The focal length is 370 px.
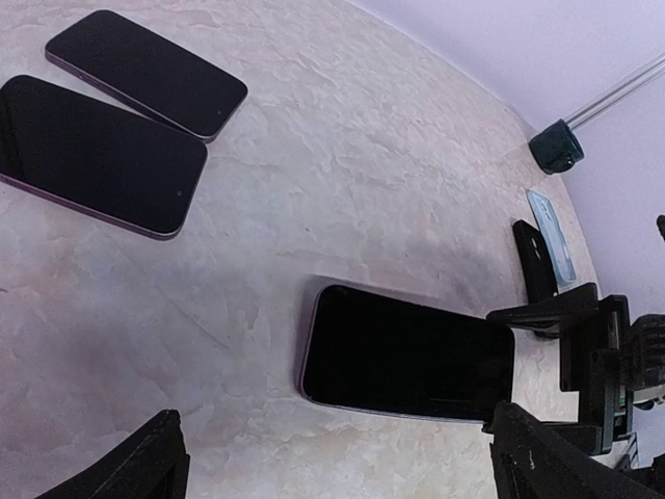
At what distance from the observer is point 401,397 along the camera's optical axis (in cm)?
20.4

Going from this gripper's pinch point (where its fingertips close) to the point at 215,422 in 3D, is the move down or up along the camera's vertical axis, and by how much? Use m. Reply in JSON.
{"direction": "down", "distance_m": 0.034}

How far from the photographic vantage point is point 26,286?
0.131m

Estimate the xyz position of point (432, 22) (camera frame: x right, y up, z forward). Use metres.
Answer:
(0.165, 0.381, 0.518)

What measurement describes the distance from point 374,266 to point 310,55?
22.0 centimetres

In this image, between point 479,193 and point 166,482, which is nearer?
point 166,482

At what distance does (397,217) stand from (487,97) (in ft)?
1.513

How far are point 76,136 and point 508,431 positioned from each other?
23.6 centimetres

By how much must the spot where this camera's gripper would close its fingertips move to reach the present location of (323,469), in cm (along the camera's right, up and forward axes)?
(-0.7, -7.2, 8.6)

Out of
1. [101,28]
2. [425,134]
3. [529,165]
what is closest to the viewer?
[101,28]

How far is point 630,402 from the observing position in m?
0.168

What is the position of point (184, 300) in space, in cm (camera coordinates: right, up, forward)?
(-7.7, -2.6, 17.7)

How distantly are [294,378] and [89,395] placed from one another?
10.9 cm

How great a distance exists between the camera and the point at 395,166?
12.89 inches

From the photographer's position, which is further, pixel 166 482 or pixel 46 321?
pixel 46 321

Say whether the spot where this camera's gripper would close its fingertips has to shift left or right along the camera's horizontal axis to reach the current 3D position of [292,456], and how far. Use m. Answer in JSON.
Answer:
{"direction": "left", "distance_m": 0.023}

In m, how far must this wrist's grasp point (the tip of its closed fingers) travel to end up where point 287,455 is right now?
0.102

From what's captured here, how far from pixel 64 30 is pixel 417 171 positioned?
0.328 meters

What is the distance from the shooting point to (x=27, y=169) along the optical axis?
141 millimetres

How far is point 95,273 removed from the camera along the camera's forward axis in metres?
0.155

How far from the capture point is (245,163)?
233 mm

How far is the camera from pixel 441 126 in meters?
0.422

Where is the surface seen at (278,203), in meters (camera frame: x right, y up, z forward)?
(-0.036, 0.030, 0.236)

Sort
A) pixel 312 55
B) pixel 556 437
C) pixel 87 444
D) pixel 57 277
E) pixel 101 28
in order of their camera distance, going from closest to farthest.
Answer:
1. pixel 556 437
2. pixel 87 444
3. pixel 57 277
4. pixel 101 28
5. pixel 312 55

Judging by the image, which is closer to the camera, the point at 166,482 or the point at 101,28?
the point at 166,482

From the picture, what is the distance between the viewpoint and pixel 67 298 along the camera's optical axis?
14.2 cm

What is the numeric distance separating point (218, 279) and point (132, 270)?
0.047 m
